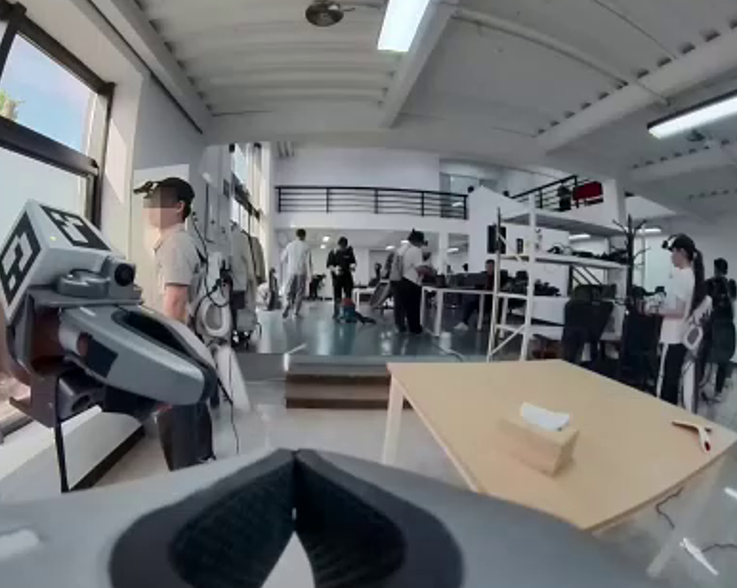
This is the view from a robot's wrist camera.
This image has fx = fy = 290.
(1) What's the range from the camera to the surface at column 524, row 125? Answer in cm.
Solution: 291 centimeters.
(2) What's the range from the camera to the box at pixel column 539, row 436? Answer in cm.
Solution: 57 centimeters.
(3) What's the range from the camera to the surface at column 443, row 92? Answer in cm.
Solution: 245 centimeters.
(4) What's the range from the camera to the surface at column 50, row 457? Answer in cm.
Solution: 72 centimeters.
